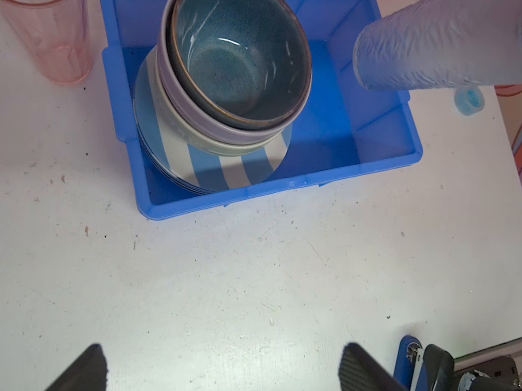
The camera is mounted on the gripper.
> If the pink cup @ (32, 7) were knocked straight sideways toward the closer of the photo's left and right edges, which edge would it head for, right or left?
left
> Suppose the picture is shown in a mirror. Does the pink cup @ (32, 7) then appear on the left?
no
